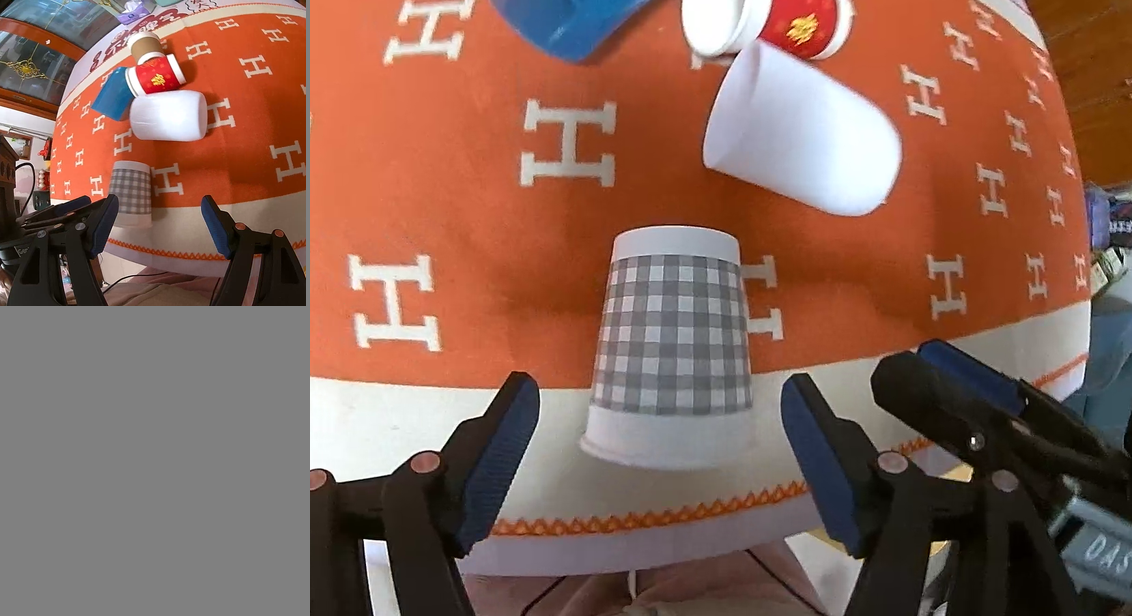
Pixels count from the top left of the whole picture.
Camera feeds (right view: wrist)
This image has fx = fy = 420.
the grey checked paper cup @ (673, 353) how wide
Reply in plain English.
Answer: Best guess: 2.4 inches.
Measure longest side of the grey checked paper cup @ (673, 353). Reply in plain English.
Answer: I'd say 3.6 inches.
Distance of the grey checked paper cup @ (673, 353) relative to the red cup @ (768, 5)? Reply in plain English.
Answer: About 6.6 inches apart.
